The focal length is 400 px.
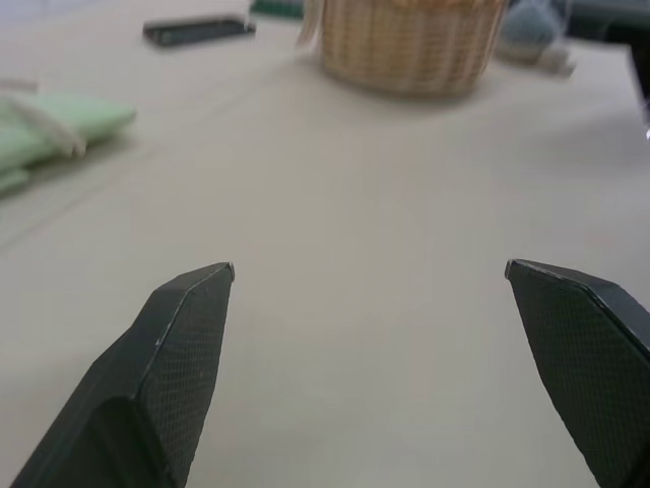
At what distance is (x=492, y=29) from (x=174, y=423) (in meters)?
0.462

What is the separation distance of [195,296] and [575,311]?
0.072 m

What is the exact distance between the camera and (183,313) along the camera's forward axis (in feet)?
0.228

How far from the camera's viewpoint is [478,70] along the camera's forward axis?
43.0 centimetres

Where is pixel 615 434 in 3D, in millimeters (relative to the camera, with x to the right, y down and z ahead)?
(47, 31, 64)

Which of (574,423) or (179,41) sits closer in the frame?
(574,423)

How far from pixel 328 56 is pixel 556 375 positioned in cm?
44.5

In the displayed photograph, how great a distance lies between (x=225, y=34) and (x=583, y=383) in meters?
0.602

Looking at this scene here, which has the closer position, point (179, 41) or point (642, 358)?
point (642, 358)

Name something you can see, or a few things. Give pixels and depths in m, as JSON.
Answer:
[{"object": "basket", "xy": [411, 46], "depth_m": 0.397}]

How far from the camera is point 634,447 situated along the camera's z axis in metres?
0.062

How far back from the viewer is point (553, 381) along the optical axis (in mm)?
82

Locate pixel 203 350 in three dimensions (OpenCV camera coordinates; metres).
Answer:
(-0.023, 0.020, 0.077)

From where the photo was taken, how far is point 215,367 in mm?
85

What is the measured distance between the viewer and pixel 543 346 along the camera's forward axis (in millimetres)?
86

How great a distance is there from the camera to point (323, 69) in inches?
18.92

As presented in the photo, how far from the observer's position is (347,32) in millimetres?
416

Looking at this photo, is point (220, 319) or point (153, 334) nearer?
point (153, 334)
